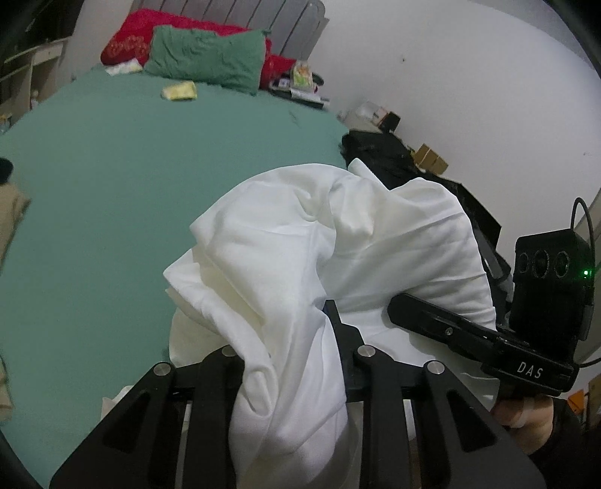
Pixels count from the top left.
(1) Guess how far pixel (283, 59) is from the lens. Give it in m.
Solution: 0.977 m
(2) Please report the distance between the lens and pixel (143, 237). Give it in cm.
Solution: 23.0 cm
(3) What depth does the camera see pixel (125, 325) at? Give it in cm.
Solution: 16.1 cm
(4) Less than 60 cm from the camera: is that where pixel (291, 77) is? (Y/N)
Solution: N
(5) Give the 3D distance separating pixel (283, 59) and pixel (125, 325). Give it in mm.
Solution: 1377 mm
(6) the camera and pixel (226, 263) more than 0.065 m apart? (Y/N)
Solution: Y
